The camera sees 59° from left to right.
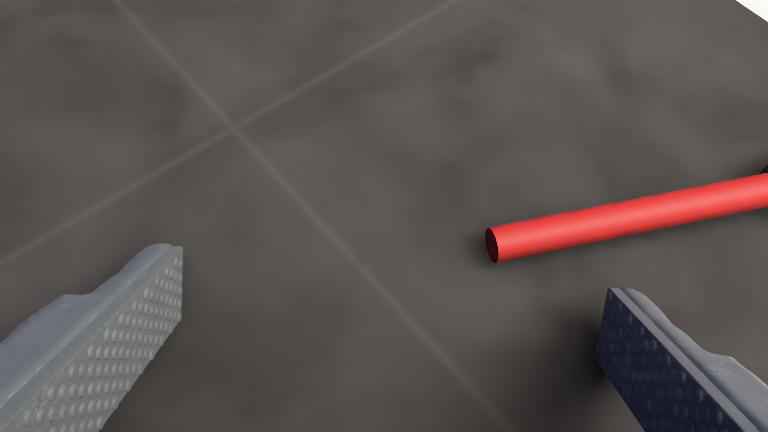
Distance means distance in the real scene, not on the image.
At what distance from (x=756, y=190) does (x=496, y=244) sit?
0.096 m

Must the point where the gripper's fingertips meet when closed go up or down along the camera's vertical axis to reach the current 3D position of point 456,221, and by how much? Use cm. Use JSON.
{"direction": "up", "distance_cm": 2.5}

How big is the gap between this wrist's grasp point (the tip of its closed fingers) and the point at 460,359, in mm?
27

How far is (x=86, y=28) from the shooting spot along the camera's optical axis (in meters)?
0.266

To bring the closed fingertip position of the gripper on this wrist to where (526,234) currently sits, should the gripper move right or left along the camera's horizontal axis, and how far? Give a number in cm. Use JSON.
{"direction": "right", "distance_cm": 4.3}

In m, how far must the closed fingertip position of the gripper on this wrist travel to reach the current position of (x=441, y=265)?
0.026

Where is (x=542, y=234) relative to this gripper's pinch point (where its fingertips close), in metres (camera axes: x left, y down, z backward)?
(-0.049, -0.021, -0.013)

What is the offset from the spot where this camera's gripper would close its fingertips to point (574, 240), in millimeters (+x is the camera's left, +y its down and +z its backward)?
(-60, -19, -16)

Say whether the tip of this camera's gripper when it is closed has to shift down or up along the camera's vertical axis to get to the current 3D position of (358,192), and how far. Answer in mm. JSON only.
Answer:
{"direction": "up", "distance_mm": 35}

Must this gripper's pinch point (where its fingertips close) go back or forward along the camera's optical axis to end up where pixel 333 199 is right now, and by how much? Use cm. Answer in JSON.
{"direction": "forward", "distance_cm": 2.8}

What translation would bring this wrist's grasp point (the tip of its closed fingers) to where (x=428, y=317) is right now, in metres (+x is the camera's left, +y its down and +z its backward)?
(-0.011, 0.006, -0.008)

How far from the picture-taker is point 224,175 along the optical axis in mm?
236

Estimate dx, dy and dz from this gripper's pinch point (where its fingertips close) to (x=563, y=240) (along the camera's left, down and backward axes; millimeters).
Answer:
(-56, -19, -15)

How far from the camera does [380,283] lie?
0.719 feet

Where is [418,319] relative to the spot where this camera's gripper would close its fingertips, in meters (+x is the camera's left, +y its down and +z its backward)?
(-0.008, 0.006, -0.007)

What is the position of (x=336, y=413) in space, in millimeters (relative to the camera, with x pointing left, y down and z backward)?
(14, 58, -197)

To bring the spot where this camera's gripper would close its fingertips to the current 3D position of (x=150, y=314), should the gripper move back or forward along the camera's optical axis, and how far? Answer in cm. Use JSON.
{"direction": "back", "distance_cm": 3.2}

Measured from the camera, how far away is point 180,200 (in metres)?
0.229
